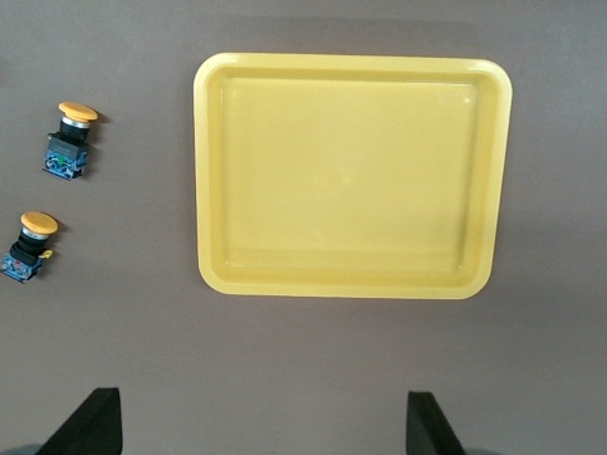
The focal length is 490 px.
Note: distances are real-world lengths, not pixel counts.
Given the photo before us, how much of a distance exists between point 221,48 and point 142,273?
0.910ft

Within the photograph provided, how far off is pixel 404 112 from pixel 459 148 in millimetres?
75

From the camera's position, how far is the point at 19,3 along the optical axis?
0.51 metres

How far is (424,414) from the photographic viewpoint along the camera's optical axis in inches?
5.18

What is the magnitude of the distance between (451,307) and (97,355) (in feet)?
1.46

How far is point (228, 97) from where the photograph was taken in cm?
53.4

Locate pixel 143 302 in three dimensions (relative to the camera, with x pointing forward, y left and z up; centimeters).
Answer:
(59.4, 19.5, -9.2)

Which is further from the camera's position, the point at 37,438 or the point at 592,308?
the point at 37,438

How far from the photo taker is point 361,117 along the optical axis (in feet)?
1.76

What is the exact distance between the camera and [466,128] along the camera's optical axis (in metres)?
0.54

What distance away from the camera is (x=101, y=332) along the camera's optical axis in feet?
1.98

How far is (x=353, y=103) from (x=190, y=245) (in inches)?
9.83

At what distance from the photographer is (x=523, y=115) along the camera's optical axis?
53.5 centimetres

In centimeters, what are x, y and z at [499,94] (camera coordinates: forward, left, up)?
(50.7, -20.5, 13.9)

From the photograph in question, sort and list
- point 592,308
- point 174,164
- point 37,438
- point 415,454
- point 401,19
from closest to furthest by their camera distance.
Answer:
point 415,454, point 401,19, point 174,164, point 592,308, point 37,438

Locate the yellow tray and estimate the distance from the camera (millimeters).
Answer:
(351, 192), 559 millimeters

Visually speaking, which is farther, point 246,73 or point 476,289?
point 476,289

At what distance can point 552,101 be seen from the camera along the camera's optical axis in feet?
1.74
